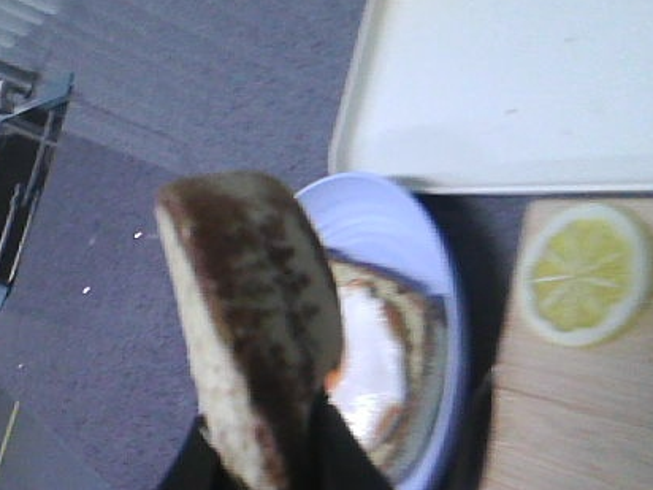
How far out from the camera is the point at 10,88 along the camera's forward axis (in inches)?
52.91

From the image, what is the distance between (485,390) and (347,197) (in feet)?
0.460

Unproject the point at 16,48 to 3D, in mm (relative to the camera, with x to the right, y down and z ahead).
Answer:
(-620, -394, 1527)

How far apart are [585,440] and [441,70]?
22.8cm

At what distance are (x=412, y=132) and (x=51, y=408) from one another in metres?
0.529

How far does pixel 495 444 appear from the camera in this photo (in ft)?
1.079

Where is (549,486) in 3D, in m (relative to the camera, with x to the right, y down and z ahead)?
(0.083, 0.091, 0.304)

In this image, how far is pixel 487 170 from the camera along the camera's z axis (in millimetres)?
396

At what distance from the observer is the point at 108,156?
86.9cm

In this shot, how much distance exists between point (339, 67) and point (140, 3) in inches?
19.18

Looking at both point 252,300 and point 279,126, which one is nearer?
point 252,300

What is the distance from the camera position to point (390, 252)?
42.0 centimetres

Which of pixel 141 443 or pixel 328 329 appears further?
pixel 141 443

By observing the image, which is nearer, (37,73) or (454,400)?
(454,400)

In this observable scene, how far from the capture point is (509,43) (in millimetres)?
412

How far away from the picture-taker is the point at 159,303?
651 millimetres

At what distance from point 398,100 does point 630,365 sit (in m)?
0.228

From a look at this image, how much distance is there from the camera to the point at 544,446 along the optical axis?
0.311m

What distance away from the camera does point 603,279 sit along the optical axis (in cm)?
30.8

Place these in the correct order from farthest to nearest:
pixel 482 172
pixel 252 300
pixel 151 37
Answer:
pixel 151 37, pixel 482 172, pixel 252 300

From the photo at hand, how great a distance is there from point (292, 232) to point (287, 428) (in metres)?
0.026

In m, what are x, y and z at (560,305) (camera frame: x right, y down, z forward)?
(0.092, 0.024, 0.320)

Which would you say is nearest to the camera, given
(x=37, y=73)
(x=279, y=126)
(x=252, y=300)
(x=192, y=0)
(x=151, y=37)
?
(x=252, y=300)
